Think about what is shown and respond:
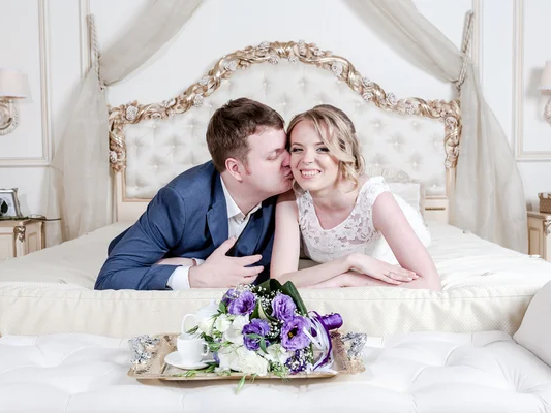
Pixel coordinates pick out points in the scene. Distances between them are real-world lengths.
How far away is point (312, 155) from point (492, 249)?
1338 mm

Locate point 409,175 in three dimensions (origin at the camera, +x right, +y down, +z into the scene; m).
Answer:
(0.90, -0.21, 4.23)

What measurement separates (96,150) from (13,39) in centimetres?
107

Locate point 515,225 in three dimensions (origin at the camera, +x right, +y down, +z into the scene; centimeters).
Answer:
(154, 12, 405)

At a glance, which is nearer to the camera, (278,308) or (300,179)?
(278,308)

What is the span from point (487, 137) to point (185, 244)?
2554mm

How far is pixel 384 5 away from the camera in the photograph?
162 inches

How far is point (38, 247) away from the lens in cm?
425

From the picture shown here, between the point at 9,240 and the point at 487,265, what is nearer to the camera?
the point at 487,265

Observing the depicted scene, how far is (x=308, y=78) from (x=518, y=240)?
5.64 feet

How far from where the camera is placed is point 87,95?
4149 mm

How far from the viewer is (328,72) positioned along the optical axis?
167 inches

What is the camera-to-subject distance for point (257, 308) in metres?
1.37

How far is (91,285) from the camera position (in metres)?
2.37

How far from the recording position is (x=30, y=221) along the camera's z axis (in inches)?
161

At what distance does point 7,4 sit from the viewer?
436cm

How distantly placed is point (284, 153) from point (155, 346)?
96 cm

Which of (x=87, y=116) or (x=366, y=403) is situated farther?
(x=87, y=116)

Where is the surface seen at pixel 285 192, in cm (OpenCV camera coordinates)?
(4, -5, 246)

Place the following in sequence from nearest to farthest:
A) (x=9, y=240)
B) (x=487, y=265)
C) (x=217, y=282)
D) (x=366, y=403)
1. (x=366, y=403)
2. (x=217, y=282)
3. (x=487, y=265)
4. (x=9, y=240)

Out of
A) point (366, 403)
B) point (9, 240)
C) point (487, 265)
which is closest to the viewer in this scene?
point (366, 403)

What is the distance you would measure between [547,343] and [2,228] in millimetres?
3420

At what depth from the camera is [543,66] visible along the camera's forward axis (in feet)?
14.4
